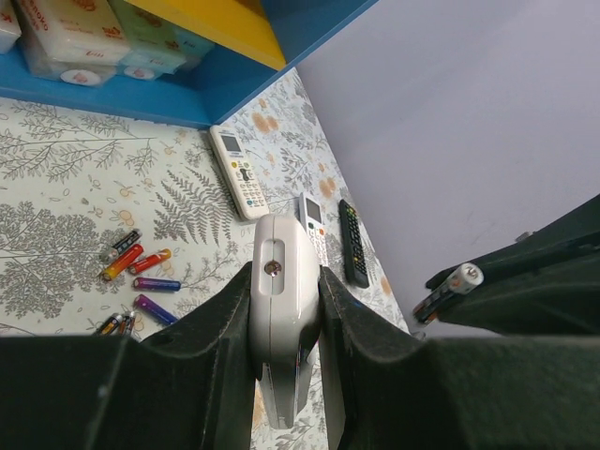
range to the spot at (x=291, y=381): 11.3 centimeters
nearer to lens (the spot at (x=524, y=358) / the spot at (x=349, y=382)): the spot at (x=524, y=358)
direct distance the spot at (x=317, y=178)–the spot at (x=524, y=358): 67.9 centimeters
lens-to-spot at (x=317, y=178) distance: 70.3 centimeters
